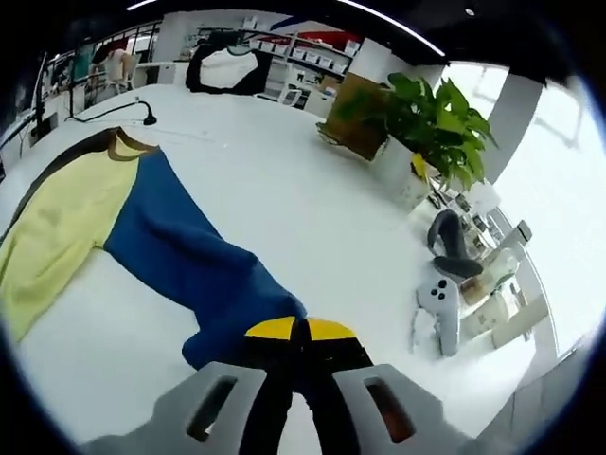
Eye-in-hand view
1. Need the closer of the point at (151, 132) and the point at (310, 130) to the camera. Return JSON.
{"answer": "point at (151, 132)"}
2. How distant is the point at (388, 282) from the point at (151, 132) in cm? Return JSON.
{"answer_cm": 55.8}
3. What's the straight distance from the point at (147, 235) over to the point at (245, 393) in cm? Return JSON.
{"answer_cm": 20.6}
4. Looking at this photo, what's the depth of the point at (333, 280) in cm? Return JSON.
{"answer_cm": 23.4}
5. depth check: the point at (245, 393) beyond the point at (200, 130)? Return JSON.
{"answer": false}
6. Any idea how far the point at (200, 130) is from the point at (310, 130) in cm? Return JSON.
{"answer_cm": 37.6}
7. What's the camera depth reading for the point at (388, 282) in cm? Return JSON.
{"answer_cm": 26.1}
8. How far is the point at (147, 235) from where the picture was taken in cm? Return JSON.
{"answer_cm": 17.5}
